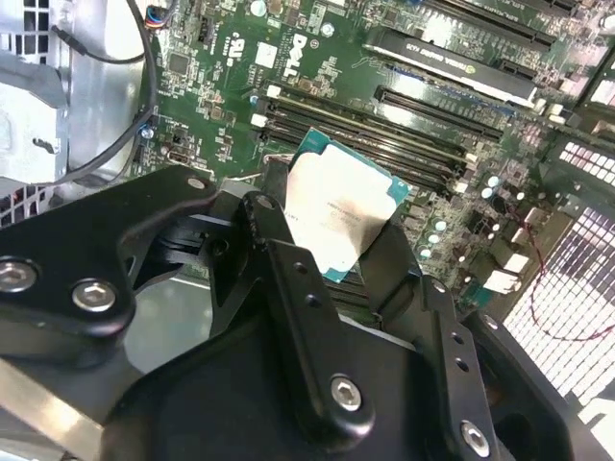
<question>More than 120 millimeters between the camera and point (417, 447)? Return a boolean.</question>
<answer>False</answer>
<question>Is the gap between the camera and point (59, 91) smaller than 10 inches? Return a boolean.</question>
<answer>True</answer>
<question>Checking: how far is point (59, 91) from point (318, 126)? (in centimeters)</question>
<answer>15.3 centimeters.</answer>
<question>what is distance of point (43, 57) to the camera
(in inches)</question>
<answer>9.7 inches.</answer>
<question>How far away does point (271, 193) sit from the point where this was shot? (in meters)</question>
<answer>0.125 meters.</answer>
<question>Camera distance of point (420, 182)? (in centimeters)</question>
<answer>28.6 centimeters.</answer>
